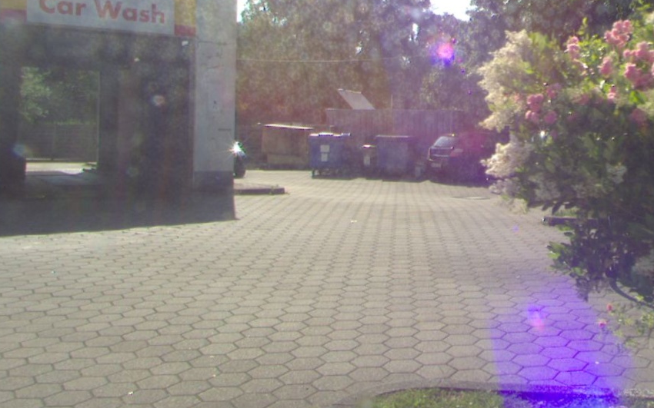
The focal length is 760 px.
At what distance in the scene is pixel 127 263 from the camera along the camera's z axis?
7.91 metres

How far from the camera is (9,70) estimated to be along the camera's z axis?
53.9ft

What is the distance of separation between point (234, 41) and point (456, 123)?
10855 mm

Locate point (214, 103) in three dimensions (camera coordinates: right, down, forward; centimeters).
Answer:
(-231, -207, 1667)

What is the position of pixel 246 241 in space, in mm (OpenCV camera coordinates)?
(-864, 395, 9020)

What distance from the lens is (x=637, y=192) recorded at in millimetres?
2484

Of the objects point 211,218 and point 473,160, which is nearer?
point 211,218

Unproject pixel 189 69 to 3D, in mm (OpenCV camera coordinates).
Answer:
(-3190, -3115, 18829)

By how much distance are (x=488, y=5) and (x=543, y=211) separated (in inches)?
589

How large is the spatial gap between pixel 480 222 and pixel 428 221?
0.73 meters

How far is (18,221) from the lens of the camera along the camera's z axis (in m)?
10.7

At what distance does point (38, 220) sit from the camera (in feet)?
35.7

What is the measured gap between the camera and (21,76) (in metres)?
16.6

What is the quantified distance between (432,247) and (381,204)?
4487 millimetres

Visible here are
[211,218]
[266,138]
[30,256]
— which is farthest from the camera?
[266,138]

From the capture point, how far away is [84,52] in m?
18.0

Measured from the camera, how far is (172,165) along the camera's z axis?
17.8m

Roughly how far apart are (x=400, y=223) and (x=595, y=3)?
14.4m

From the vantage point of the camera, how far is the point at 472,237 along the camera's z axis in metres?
9.21

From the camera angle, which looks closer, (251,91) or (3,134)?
(3,134)

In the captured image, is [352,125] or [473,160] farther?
[352,125]

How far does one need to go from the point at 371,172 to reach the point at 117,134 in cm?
855

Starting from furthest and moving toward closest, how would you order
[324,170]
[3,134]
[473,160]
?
1. [324,170]
2. [473,160]
3. [3,134]
